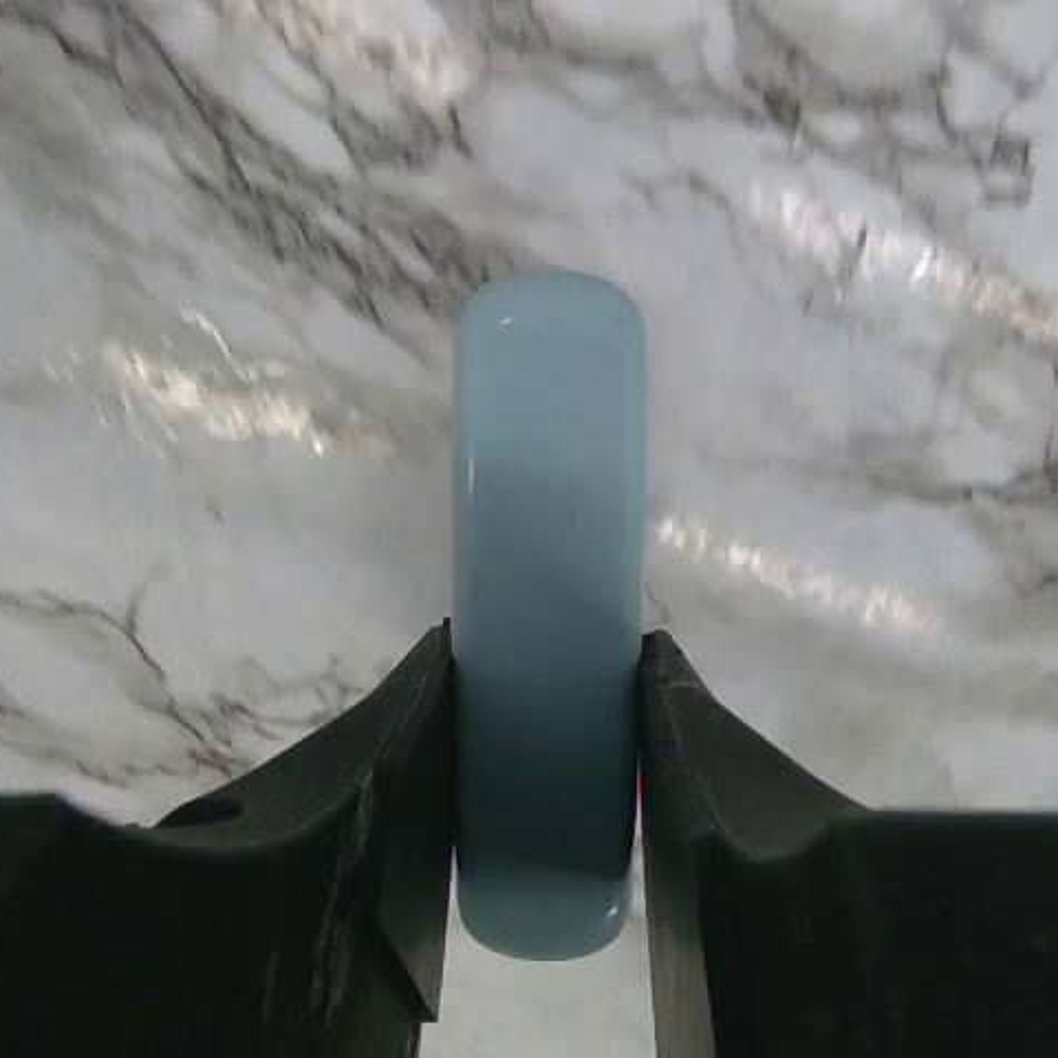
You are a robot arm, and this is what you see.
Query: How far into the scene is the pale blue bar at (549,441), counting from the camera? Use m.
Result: The camera is 0.119 m from the pale blue bar at (549,441).
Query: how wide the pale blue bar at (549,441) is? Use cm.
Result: About 2.7 cm.
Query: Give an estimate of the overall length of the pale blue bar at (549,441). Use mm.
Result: Roughly 100 mm.
